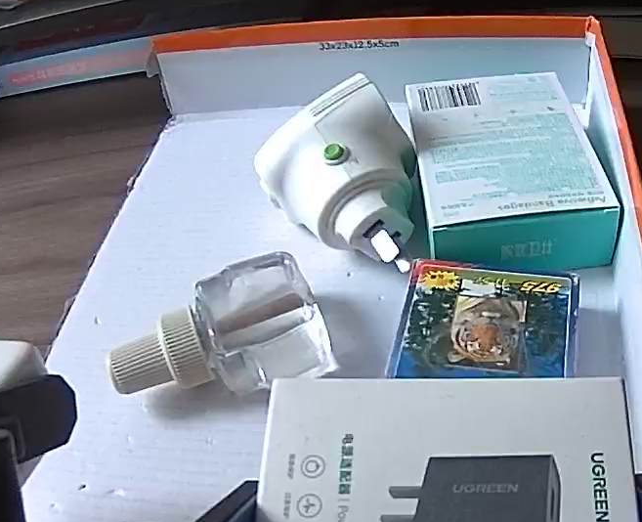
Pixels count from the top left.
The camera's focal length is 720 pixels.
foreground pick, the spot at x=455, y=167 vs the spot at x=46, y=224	spot at x=455, y=167
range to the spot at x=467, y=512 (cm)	11.9
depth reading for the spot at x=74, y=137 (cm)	41.4
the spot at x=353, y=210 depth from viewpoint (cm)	26.4
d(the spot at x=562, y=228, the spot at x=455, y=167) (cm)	4.7
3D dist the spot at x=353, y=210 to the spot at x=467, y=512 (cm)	15.8
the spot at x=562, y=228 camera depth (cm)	25.2
